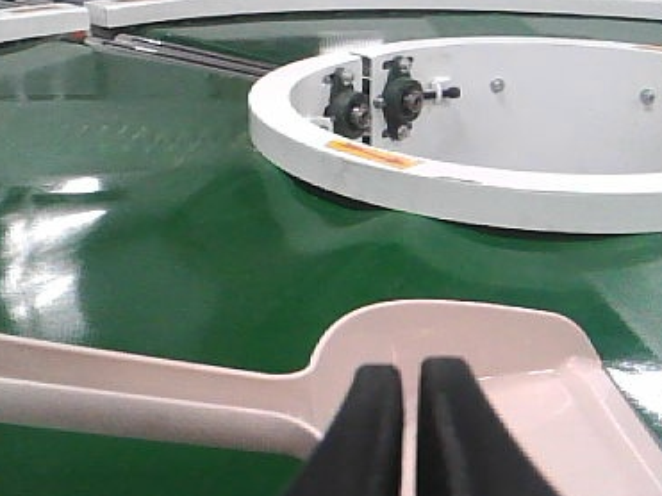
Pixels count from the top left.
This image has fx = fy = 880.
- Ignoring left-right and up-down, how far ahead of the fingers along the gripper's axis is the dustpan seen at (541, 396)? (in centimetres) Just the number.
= 26.7
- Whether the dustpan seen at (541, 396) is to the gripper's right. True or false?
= true
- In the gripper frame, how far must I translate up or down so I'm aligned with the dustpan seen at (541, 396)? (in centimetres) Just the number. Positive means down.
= 18.1
